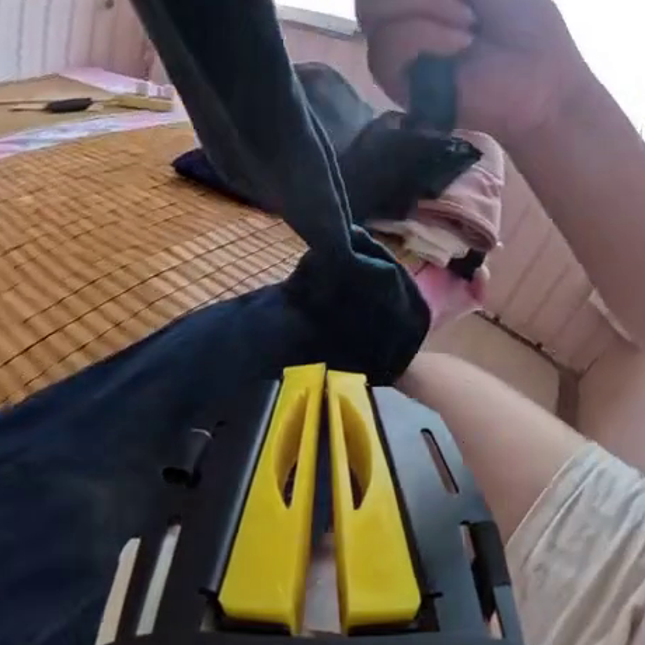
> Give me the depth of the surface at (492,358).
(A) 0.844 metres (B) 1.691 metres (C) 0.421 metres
(B) 1.691 metres
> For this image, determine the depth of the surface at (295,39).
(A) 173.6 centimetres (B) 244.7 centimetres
(A) 173.6 centimetres
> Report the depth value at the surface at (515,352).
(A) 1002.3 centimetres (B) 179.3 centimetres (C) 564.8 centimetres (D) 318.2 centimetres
(B) 179.3 centimetres
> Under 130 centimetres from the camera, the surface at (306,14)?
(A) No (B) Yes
(A) No
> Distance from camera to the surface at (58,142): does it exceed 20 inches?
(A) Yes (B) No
(A) Yes
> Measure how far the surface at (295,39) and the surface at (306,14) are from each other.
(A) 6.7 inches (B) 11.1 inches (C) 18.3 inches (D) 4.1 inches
(A) 6.7 inches
